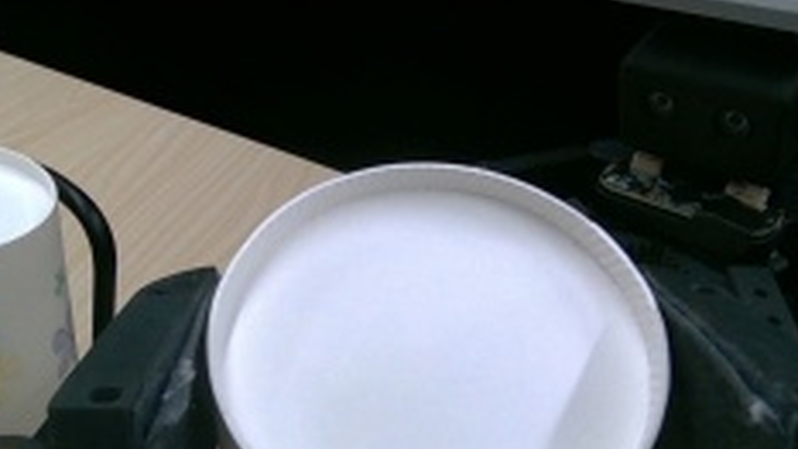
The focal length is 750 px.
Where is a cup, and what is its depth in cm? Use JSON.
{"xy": [440, 368], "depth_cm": 8.5}
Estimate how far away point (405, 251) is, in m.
0.090
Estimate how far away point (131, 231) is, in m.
0.423
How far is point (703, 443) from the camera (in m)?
0.081
